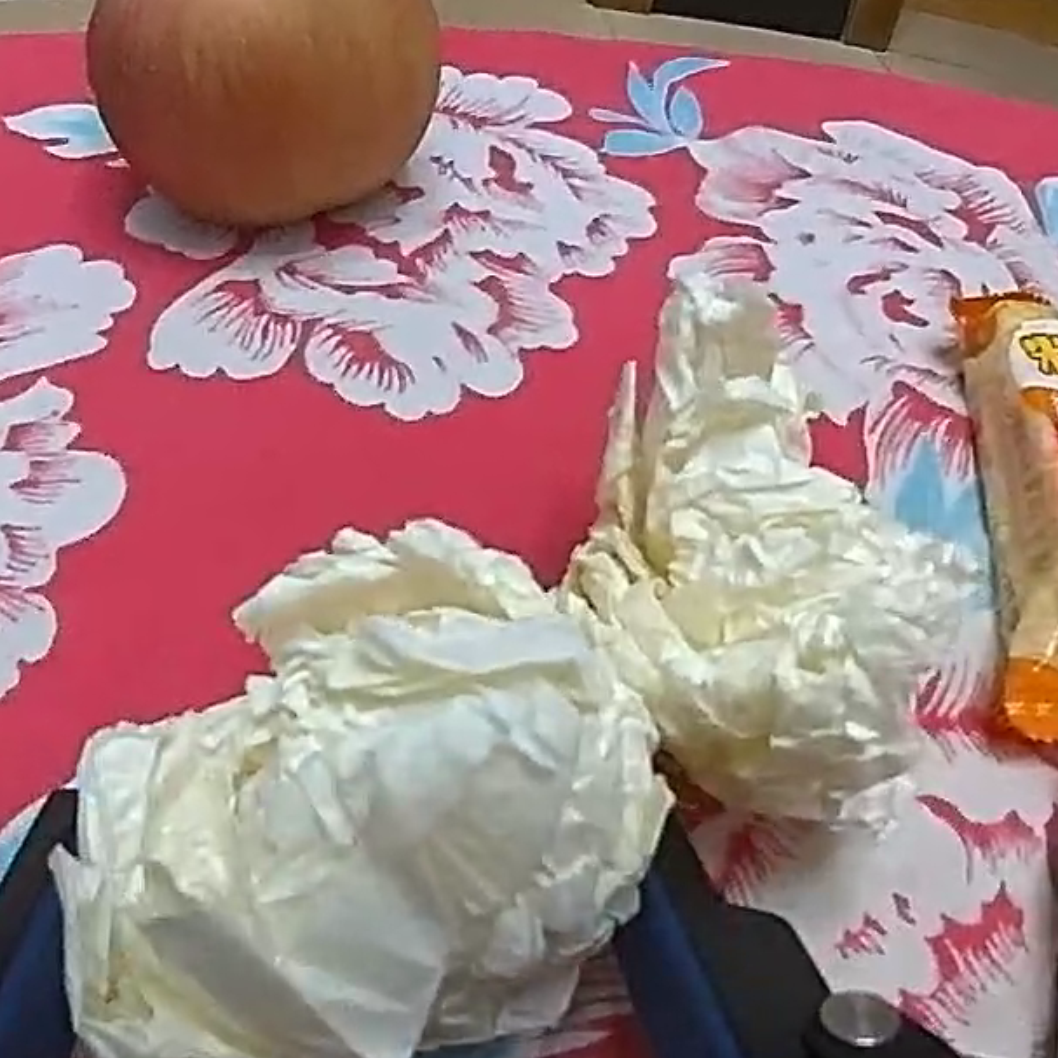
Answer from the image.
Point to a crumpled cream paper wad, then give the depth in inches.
(368, 835), 3.4 in
